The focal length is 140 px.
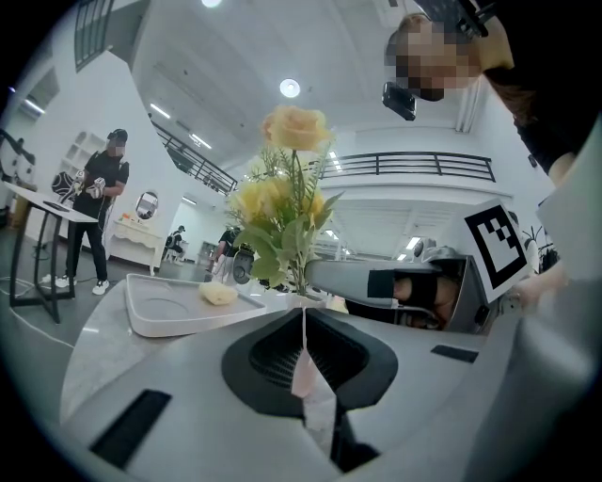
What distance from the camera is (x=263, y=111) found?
12.997 feet

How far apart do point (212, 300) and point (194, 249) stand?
6.25 metres

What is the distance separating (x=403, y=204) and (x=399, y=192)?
0.917ft

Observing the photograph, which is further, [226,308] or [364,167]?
[364,167]

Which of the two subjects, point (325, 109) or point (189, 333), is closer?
point (189, 333)

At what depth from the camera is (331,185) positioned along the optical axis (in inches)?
105.56

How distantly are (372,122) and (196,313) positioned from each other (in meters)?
4.90

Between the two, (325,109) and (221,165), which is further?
(221,165)

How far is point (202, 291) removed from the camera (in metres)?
0.31

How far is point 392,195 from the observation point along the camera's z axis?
2129 millimetres

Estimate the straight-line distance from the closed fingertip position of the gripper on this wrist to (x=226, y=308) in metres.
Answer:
0.30

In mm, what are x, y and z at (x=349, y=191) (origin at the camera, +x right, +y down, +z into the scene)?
(890, -920, 2554)

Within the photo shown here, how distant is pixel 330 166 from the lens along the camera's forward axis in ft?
10.71

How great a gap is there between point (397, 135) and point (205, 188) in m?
5.99

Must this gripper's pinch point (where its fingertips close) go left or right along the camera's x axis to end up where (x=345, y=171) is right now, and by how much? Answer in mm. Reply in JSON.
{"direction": "right", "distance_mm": 987}

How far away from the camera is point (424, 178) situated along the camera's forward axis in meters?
1.84

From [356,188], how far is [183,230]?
502.3cm

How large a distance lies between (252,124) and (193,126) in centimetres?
300.9

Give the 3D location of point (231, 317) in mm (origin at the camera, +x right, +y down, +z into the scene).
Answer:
(-141, 156, 246)

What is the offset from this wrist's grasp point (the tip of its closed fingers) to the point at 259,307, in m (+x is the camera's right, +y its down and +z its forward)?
(-0.131, 0.138, 0.261)

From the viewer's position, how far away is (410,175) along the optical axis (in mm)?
1985

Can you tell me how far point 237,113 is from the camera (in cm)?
408.6

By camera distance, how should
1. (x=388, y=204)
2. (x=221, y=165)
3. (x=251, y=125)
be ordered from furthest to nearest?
(x=221, y=165)
(x=251, y=125)
(x=388, y=204)

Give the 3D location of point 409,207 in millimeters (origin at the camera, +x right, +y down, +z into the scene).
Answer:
(1982, -599, 2241)

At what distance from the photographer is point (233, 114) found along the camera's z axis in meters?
4.12

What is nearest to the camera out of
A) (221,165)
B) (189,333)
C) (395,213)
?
(189,333)

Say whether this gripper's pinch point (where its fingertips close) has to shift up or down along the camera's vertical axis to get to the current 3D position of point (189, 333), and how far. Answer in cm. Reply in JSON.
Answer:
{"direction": "down", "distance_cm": 9.8}
